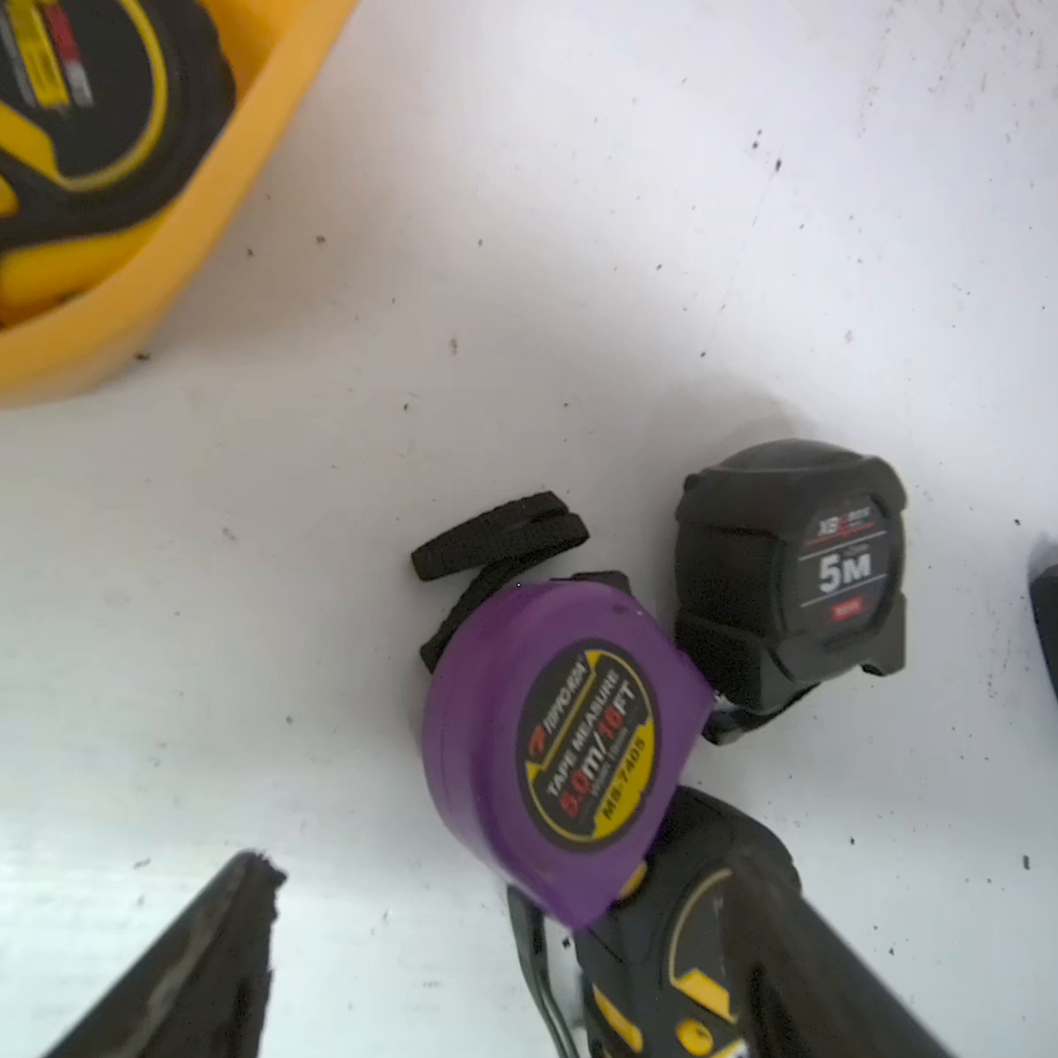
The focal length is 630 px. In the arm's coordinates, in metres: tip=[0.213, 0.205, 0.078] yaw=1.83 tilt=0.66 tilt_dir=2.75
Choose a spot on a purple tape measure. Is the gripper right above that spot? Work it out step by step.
Purple tape measure: pixel (555, 739)
Going straight down, the gripper lands at: (371, 752)
Error right in the picture ≈ 0.034 m
Error up in the picture ≈ 0.008 m
Picture right, in the arm's axes = (cos(yaw), sin(yaw)) = (cos(1.83), sin(1.83)) = (-0.256, 0.967)
Picture up, in the arm's axes = (-sin(yaw), cos(yaw)) = (-0.967, -0.256)
Move = error right · picture right + error up · picture up = 0.034 · (-0.256, 0.967) + 0.008 · (-0.967, -0.256) = (-0.016, 0.031) m
Goal = tip + move = (0.213, 0.205) + (-0.016, 0.031) = (0.197, 0.236) m
Length of the move = √((-0.016)² + 0.031²) = 0.035 m
Lined up (within 0.02 m)? 0.035 ≥ 0.02, so no
